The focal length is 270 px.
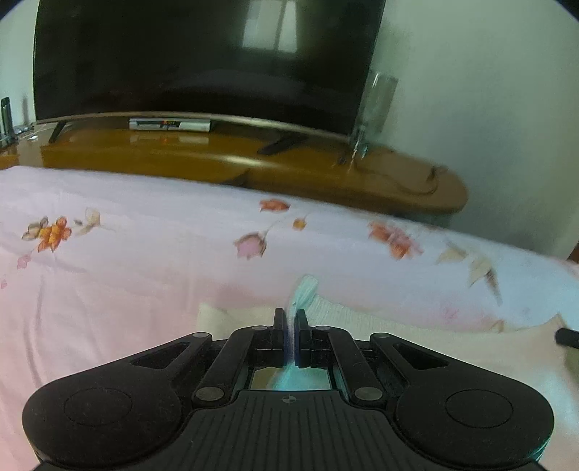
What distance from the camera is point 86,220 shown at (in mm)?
230

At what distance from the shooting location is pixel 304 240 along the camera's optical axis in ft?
0.90

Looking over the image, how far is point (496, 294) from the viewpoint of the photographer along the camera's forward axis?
26.4 centimetres

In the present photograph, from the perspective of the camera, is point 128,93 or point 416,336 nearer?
point 416,336

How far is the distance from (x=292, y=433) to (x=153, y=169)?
2.248ft

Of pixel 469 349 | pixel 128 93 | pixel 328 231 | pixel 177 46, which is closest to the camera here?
pixel 469 349

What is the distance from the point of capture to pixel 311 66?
56.5 centimetres

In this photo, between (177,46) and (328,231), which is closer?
(328,231)

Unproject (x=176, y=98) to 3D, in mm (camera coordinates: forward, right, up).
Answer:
(629, -319, 431)

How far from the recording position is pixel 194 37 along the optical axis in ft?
1.69

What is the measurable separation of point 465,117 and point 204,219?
105.3cm

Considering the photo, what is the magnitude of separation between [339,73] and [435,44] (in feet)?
1.61

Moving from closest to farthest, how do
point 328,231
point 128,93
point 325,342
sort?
point 325,342, point 328,231, point 128,93

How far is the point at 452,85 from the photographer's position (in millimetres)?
726

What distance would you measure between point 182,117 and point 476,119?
3.488 ft

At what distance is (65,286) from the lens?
0.17m

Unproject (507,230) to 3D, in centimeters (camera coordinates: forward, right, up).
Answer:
(106.4, 113.6, 10.6)

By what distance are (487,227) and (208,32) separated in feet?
4.59

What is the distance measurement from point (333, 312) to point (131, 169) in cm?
64.4

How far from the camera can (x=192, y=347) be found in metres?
0.08

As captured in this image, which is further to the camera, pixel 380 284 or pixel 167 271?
pixel 380 284

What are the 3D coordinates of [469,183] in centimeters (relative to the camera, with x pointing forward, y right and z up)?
(95.6, 78.4, 29.3)

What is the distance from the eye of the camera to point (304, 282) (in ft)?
0.75
